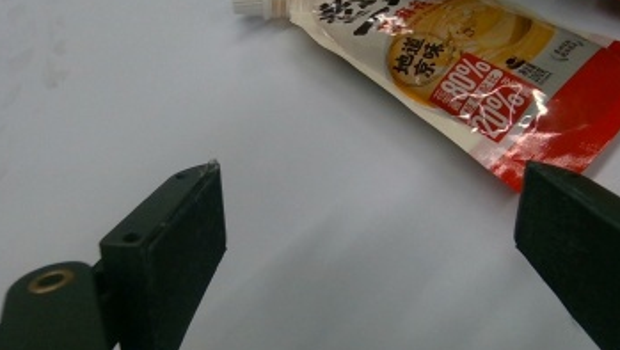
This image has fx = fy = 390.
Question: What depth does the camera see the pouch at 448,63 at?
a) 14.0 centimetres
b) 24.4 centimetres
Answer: a) 14.0 centimetres

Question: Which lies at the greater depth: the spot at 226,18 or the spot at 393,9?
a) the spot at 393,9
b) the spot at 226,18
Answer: b) the spot at 226,18

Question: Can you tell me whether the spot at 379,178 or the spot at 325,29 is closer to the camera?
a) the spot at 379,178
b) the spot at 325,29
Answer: a) the spot at 379,178

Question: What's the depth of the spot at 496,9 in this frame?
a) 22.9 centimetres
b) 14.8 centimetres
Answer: b) 14.8 centimetres

